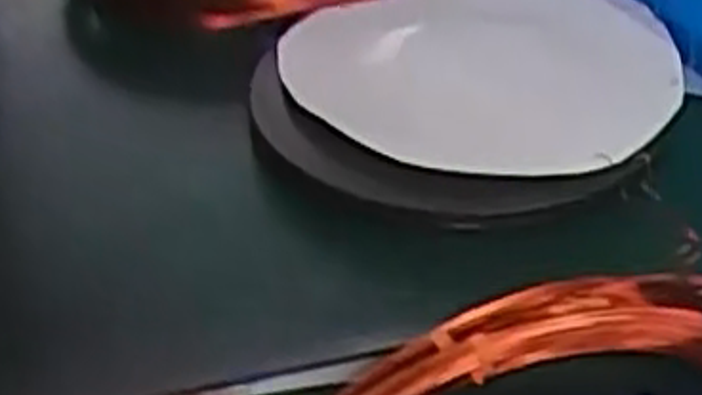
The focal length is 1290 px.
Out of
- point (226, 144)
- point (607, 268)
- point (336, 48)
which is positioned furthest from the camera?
point (336, 48)

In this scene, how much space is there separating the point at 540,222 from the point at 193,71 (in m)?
0.225

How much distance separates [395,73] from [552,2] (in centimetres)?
9.3

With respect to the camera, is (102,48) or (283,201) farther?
(102,48)

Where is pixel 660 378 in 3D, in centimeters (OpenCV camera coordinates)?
(11.5, 6.7, 47.1)

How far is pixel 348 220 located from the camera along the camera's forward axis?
1.803 ft

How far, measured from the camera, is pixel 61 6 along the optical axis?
0.751 m

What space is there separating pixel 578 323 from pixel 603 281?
0.100ft

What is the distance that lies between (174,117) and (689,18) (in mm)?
263

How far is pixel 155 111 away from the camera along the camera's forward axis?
667 mm

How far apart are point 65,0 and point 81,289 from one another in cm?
23.2

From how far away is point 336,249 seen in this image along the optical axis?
1.769 feet

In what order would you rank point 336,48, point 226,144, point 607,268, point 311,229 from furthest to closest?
1. point 336,48
2. point 226,144
3. point 311,229
4. point 607,268

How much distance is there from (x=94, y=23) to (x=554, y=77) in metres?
0.274

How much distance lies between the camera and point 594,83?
613 millimetres

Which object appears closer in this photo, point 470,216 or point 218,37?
point 470,216

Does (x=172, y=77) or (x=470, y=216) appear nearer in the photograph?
(x=470, y=216)

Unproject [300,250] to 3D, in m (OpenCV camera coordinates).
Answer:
(-0.021, 0.023, 0.544)

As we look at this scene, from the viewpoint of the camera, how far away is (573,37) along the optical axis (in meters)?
0.646

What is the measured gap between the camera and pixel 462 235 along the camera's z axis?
1.751 ft

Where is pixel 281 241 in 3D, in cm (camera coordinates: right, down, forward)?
(-3.0, 1.9, 55.1)

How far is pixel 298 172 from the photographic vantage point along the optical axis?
0.569 metres

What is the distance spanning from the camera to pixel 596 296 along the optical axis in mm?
476
